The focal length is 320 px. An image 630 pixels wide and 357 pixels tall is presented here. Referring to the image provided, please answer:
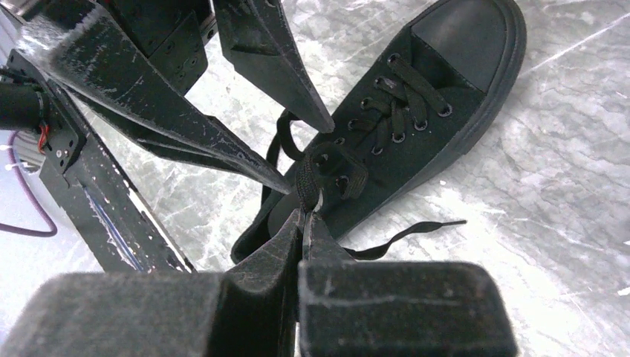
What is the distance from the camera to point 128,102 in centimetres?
10.6

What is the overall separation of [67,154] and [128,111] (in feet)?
1.371

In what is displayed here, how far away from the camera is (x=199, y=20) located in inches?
6.08

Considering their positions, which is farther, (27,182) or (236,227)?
(27,182)

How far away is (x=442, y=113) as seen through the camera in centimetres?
20.3

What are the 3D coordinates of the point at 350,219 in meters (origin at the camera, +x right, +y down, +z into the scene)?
(0.022, 0.032, 0.240)

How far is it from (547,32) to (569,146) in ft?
0.251

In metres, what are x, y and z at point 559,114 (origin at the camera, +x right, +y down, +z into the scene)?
(0.159, -0.042, 0.212)

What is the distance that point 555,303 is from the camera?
0.219 meters

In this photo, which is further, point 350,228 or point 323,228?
point 350,228

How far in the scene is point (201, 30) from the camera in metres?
0.161

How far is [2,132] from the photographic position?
0.496 meters

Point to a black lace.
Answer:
(306,178)

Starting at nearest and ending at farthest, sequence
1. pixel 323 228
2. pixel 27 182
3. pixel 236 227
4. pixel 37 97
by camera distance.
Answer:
pixel 323 228 < pixel 236 227 < pixel 37 97 < pixel 27 182

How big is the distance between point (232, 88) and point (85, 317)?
1.020ft

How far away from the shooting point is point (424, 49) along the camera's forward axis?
0.654 feet

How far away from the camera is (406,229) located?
0.258 metres

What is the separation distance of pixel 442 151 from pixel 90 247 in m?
0.455
